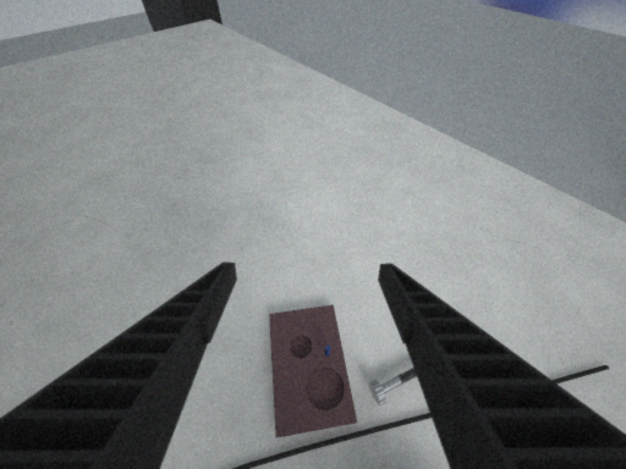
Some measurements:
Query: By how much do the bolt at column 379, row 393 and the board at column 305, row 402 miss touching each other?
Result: approximately 0.7 in
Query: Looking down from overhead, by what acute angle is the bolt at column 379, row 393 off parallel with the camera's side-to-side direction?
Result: approximately 24°
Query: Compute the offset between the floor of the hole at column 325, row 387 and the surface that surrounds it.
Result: approximately 0.3 in
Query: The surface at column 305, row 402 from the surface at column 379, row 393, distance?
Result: approximately 2.5 in
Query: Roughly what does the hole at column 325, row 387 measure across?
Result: approximately 1.3 in
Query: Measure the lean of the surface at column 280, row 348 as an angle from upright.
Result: approximately 90°
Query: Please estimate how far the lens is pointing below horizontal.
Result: approximately 53°
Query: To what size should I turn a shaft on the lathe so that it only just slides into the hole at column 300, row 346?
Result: approximately 0.8 in
